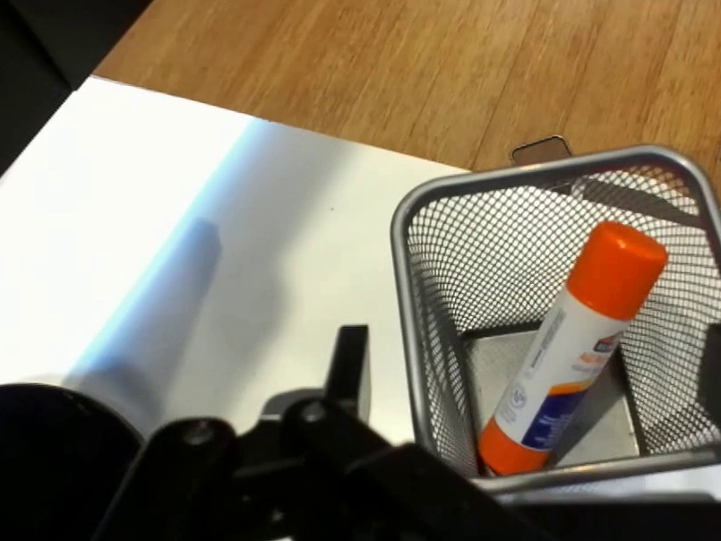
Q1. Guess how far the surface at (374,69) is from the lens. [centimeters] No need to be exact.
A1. 137 centimeters

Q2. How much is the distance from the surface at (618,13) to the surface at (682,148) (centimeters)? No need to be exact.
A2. 34 centimeters

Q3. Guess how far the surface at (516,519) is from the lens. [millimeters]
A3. 82 millimeters

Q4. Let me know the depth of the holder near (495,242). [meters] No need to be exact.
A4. 0.24 meters

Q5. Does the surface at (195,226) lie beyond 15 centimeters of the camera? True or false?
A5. true

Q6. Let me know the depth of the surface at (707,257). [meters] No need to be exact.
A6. 0.19 meters

